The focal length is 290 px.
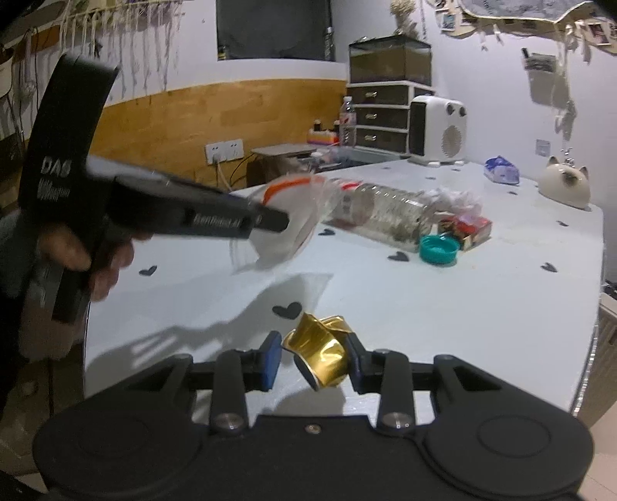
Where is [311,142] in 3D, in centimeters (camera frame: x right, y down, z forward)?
(-2.2, -60.4, 129.4)

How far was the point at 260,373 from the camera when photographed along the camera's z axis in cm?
9.4

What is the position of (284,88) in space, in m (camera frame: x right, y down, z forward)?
(-0.143, -0.835, 1.144)

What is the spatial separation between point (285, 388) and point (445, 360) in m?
0.133

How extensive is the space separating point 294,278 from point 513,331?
0.770 feet

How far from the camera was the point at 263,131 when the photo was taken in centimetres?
118.1

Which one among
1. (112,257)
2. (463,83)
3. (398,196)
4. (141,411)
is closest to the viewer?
(141,411)

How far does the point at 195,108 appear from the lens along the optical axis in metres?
0.970

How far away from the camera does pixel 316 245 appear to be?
1.252ft

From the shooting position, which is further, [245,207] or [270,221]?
[270,221]

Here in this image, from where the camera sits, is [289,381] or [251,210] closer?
[251,210]

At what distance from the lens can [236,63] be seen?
0.980 meters

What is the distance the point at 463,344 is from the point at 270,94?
128.8cm

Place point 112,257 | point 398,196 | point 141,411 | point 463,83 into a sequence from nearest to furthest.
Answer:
point 141,411 → point 112,257 → point 398,196 → point 463,83

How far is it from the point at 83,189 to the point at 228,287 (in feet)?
0.715

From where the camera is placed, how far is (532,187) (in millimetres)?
673

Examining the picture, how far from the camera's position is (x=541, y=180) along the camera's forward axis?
60.4cm

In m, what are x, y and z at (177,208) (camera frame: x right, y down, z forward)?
(-0.061, -0.027, 0.115)

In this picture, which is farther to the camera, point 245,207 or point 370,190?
point 370,190

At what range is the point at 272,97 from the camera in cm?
113.3

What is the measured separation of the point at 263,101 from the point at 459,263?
1.161 metres

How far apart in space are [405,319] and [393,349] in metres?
0.040

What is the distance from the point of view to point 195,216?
0.125 metres
